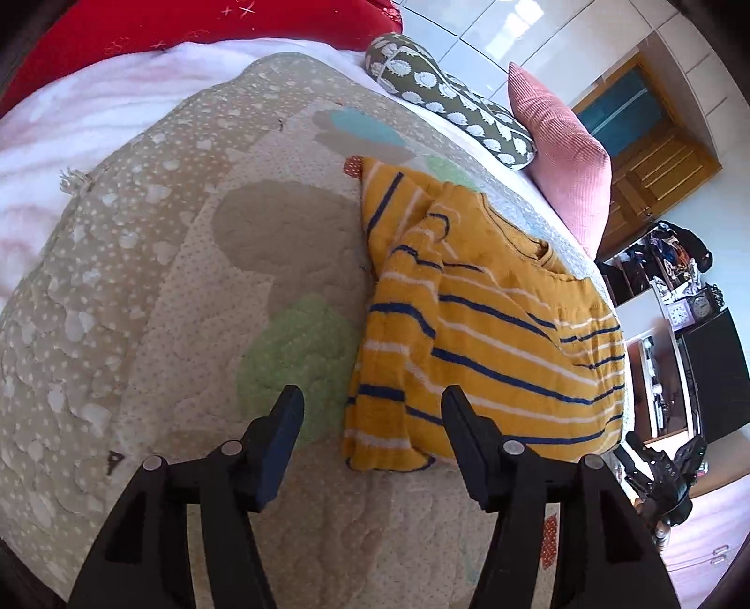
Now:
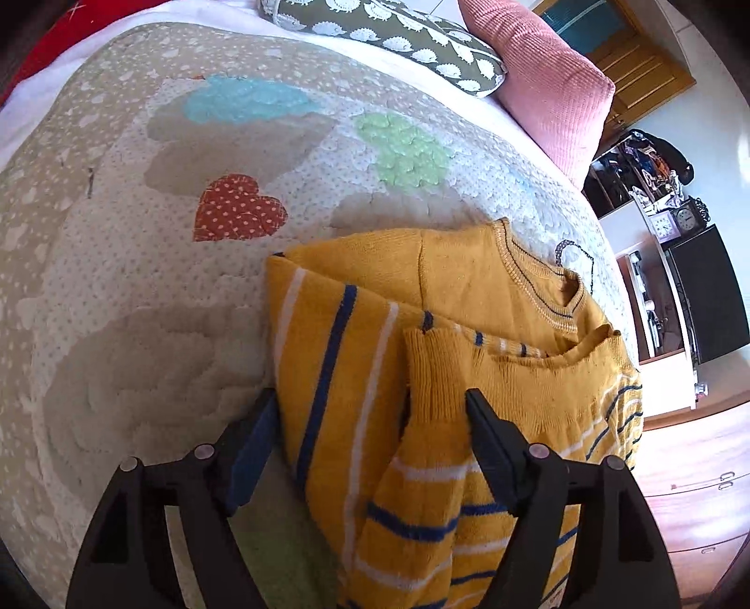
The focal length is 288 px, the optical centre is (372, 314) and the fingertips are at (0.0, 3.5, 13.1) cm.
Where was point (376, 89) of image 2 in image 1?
[439, 144]
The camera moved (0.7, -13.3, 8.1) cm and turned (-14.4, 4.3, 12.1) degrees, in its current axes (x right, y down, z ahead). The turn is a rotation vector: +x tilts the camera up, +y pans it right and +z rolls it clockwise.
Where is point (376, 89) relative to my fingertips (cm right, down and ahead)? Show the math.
Same point in image 1: (439, 144)
Lens distortion: noticeable, but triangulation still works here
Without the rotation = (439, 144) rotated by (14.4, -4.3, -12.1) degrees = (376, 19)
Shift in y = 19 - 89 = -70 px
Pixels from centre = 19 - 314 = -295 px
Depth = (focal length · move down - pixels from centre · move ahead) / shift = (288 · (-13.3) - (-295) · 8.1) / (-70) = (-3830.4 - (-2389.5)) / (-70) = -1440.9 / (-70) = 20.6 cm
Right of the camera ≈ 0.4 cm
Down from the camera ≈ -20.7 cm
From the fingertips = (right, down, depth) - fingertips = (0.4, -20.7, 20.6) - (0.0, 3.5, 13.1) = (0.4, -24.2, 7.5) cm
Between the fingers? no
